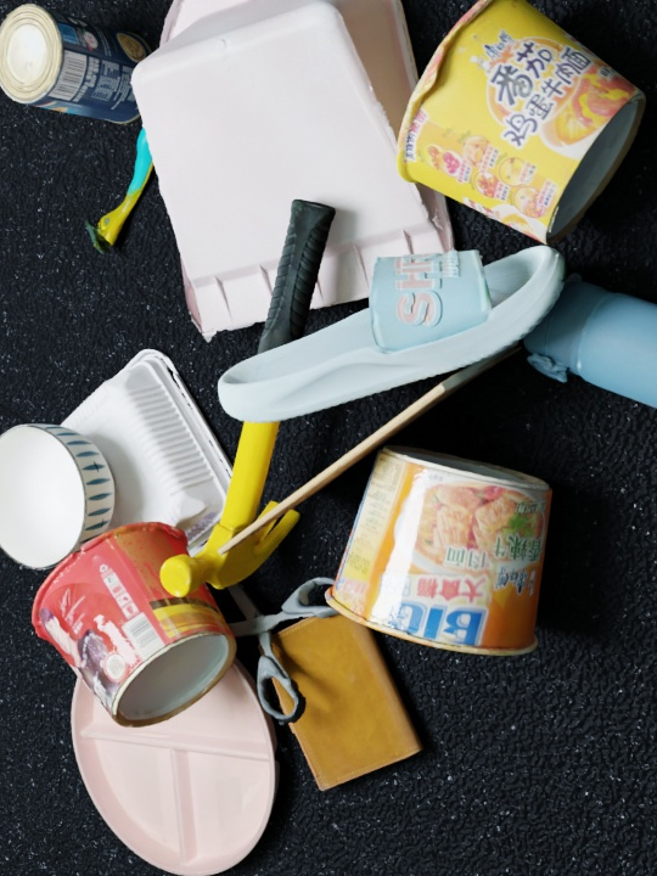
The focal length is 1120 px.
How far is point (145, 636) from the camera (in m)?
0.820
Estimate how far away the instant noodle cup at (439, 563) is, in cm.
76.4
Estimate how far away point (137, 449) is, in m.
0.922
